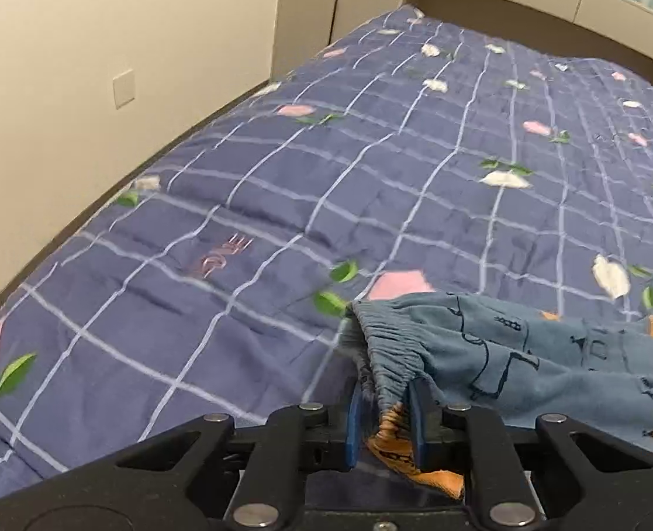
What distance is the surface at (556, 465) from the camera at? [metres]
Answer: Close to 0.070 m.
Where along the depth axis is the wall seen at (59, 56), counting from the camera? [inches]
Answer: It's about 33.1 in away.
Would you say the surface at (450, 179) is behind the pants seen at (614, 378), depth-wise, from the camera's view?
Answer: Yes
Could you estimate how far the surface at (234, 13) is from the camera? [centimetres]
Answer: The depth is 144.4 cm.
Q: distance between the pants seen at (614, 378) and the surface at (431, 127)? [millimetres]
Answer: Close to 374 mm.
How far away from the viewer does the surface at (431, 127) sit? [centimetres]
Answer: It's roughly 49.1 cm from the lens.
